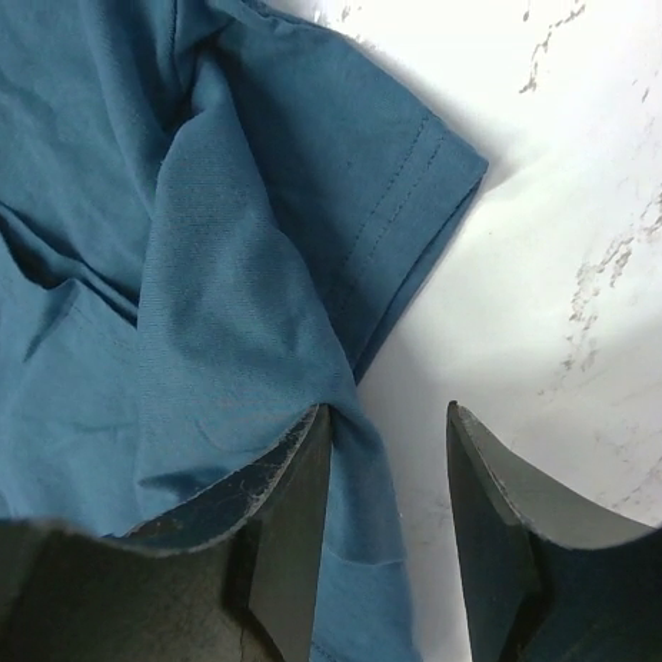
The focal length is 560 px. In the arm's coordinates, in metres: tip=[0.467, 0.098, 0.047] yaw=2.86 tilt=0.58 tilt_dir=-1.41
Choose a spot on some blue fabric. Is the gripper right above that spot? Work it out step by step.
Blue fabric: pixel (199, 206)
Going straight down, the gripper lands at: (416, 375)
Error right in the picture ~ -0.053 m
Error up in the picture ~ 0.053 m
Picture right, in the arm's axes = (cos(yaw), sin(yaw)) = (cos(2.86), sin(2.86)) = (-0.961, 0.278)
Picture up, in the arm's axes = (-sin(yaw), cos(yaw)) = (-0.278, -0.961)
Move = error right * picture right + error up * picture up = -0.053 * (-0.961, 0.278) + 0.053 * (-0.278, -0.961) = (0.036, -0.066) m
Target = tip + move = (0.467, 0.098) + (0.036, -0.066) = (0.503, 0.032) m
Length of the move = sqrt(0.036**2 + (-0.066)**2) = 0.075 m
Lined up (within 0.02 m)? 0.075 >= 0.02, so no
